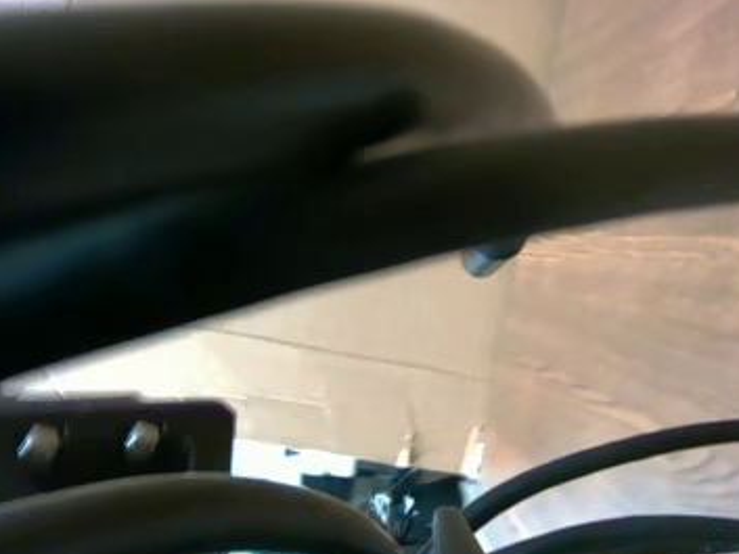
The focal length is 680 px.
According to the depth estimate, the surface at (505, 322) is 38.8 in from the camera.
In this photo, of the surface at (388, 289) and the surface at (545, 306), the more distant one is the surface at (388, 289).
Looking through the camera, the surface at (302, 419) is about 39.0 in away.
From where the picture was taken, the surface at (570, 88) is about 35.3 in away.
